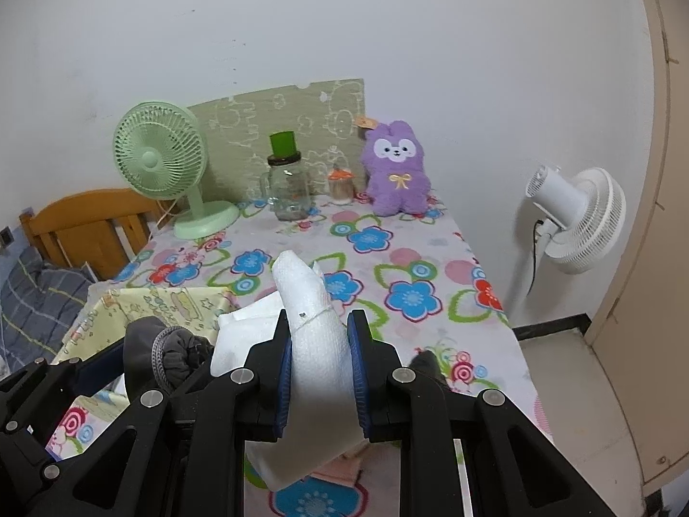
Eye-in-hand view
[INFO] the green fan seen at [160, 156] range from camera: 49.4 centimetres
[INFO] the purple plush rabbit seen at [398, 170] physical width: 13.1 centimetres
